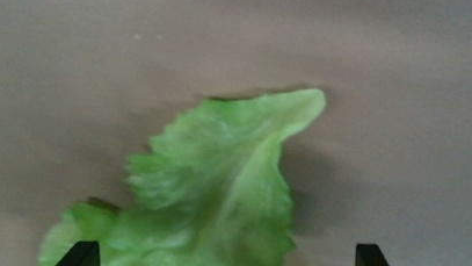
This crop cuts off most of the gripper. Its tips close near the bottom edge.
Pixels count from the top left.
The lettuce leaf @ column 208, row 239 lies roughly 1.1 centimeters from the fingertips.
